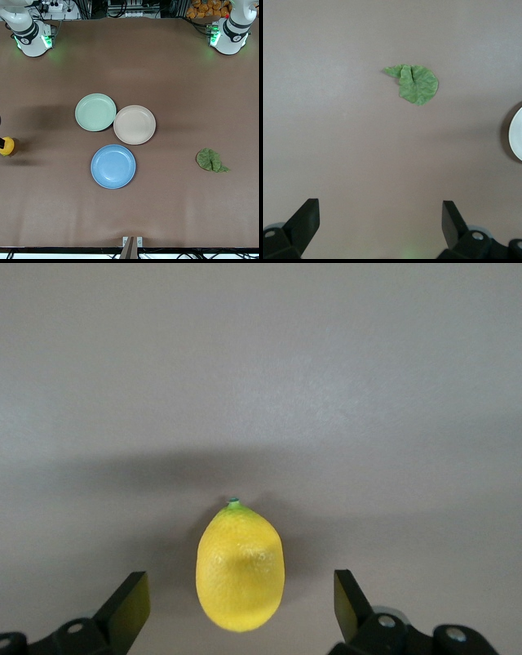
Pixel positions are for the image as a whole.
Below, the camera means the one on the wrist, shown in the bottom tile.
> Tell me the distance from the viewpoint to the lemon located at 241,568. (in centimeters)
19.7 cm
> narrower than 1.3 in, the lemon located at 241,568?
No
